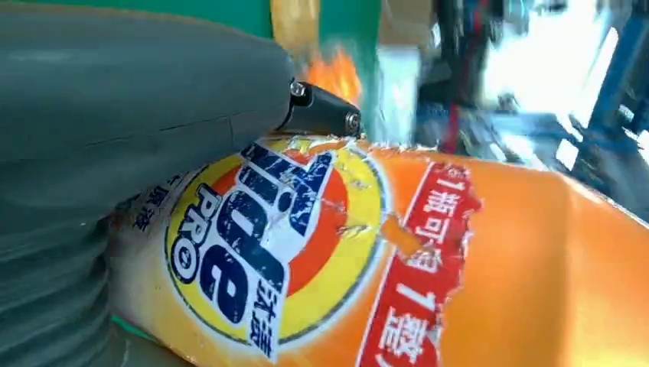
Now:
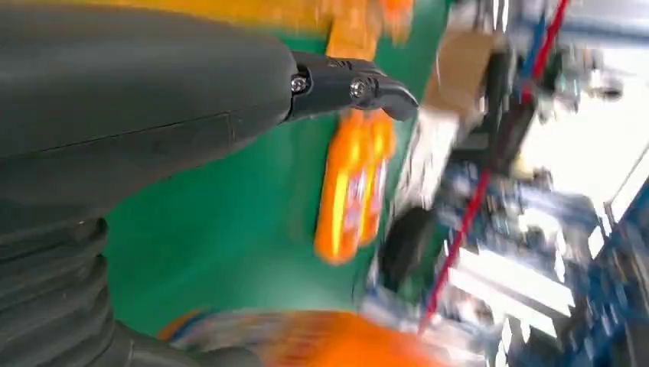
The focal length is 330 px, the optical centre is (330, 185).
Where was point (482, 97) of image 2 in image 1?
[436, 24]
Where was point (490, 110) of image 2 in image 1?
[446, 36]
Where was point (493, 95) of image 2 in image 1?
[446, 19]
